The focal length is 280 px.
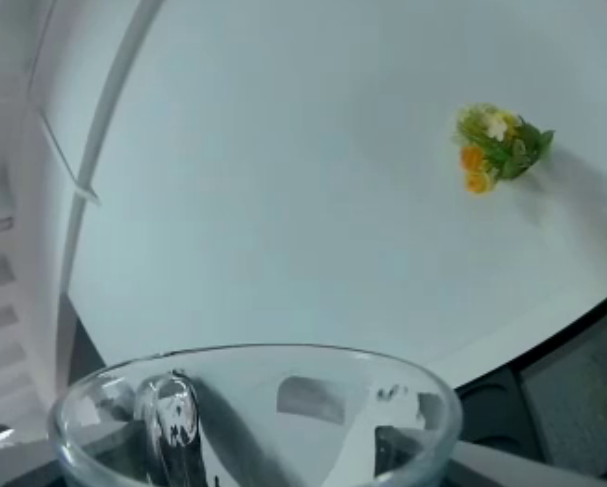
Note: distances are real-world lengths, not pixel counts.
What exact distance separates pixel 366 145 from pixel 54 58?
5.540 feet

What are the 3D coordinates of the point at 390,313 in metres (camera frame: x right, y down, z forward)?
(0.197, 0.151, 0.610)

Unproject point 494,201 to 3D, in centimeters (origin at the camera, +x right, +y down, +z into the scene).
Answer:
(35.5, -8.4, 48.6)

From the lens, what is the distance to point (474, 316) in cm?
53.0

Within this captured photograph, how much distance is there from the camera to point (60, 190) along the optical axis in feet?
3.85

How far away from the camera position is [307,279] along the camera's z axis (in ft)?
2.26

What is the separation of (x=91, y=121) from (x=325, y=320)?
117.1 cm

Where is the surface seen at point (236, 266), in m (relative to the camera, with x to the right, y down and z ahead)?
(-0.191, 0.065, 0.785)

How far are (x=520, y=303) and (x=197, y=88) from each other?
0.95 m

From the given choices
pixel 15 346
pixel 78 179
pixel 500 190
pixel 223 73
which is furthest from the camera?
pixel 15 346

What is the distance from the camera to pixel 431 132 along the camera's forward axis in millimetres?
516

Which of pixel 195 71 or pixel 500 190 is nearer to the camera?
pixel 500 190

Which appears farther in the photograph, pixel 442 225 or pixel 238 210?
pixel 238 210

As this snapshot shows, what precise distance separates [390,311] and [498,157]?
0.38 meters

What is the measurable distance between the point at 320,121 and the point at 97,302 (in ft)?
4.93

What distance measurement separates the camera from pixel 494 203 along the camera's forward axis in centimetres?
48.7

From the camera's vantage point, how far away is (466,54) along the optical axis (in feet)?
1.50

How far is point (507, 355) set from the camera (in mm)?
421

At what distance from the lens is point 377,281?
613 mm

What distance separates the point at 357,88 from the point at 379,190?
0.710ft

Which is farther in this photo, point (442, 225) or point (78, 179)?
point (78, 179)

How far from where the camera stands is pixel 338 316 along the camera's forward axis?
0.67 m

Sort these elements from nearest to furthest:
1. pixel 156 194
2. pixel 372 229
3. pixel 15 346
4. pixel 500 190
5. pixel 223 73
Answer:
pixel 500 190 < pixel 372 229 < pixel 223 73 < pixel 156 194 < pixel 15 346
